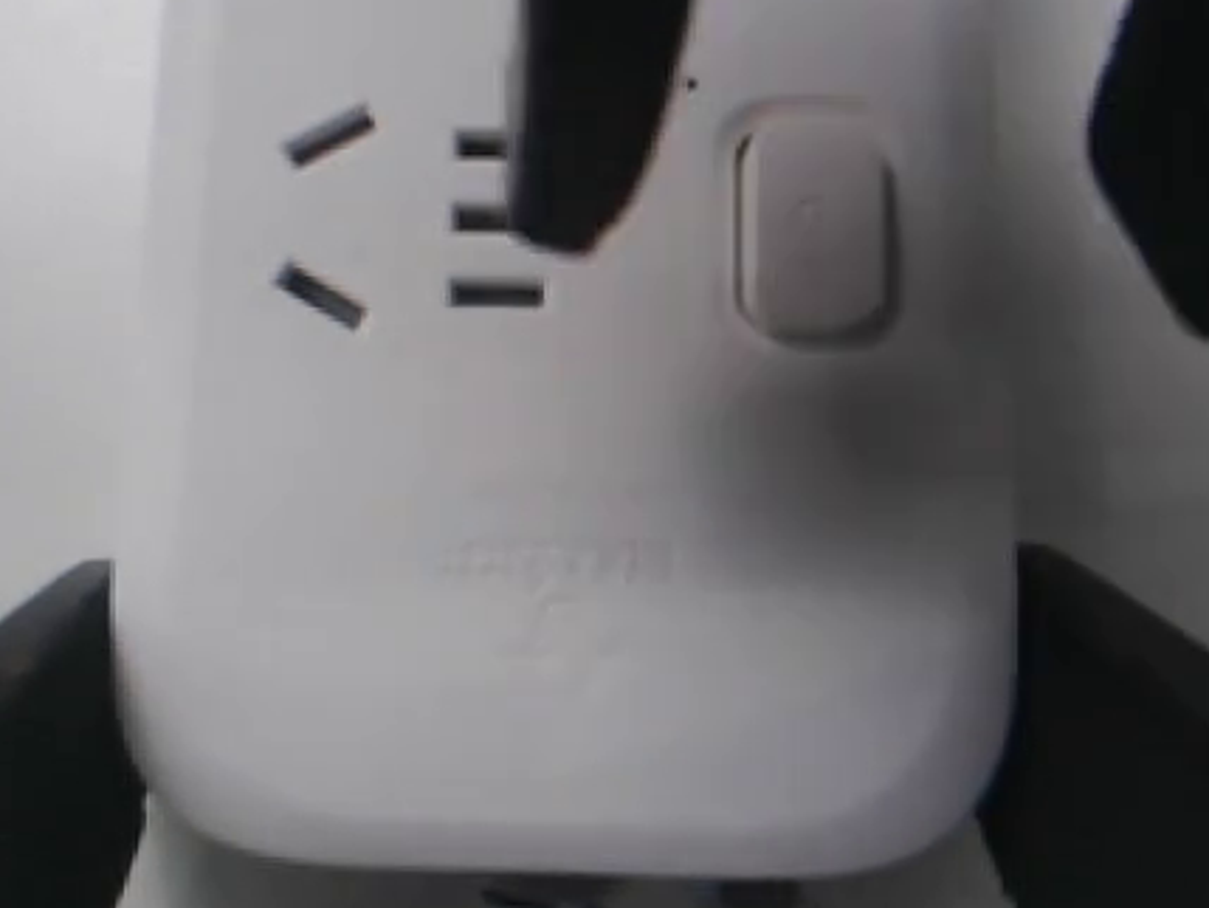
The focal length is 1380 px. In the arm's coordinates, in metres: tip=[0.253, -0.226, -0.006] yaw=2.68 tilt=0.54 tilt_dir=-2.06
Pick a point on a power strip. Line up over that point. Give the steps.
Power strip: pixel (553, 545)
Going straight down, the gripper lands at: (566, 710)
Gap right in the picture ≈ -0.001 m
Gap up in the picture ≈ 0.013 m
Picture right, in the arm's axes = (cos(yaw), sin(yaw)) = (cos(2.68), sin(2.68)) = (-0.895, 0.445)
Picture up, in the arm's axes = (-sin(yaw), cos(yaw)) = (-0.445, -0.895)
Move = gap right · picture right + gap up · picture up = -0.001 · (-0.895, 0.445) + 0.013 · (-0.445, -0.895) = (-0.005, -0.012) m
Target = tip + move = (0.253, -0.226) + (-0.005, -0.012) = (0.248, -0.238) m
Length of the move = √((-0.005)² + (-0.012)²) = 0.013 m
Lined up to begin with (within 0.02 m)? 0.013 < 0.02, so yes
